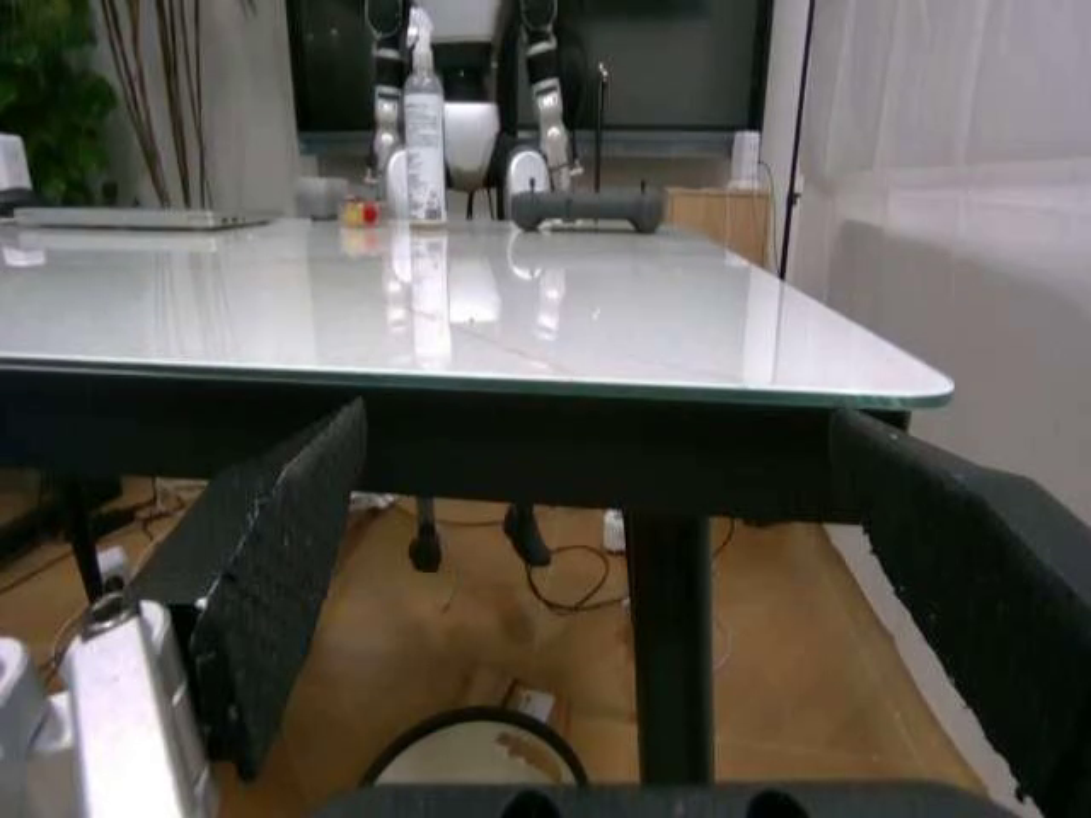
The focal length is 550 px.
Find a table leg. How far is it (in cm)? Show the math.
Position in the image: (669, 561)
Opposite edges: (634, 650), (709, 647)
Size in pixels = √((709 − 634)² + (650 − 647)²) = 75 px
Actual size ≈ 4.4 cm
Distance from the camera = focal length × actual size / size in pixels = 550 × 4.4 / 75 = 32.3 cm
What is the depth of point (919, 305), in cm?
116.0
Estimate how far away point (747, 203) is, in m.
2.053
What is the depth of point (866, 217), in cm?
140.3
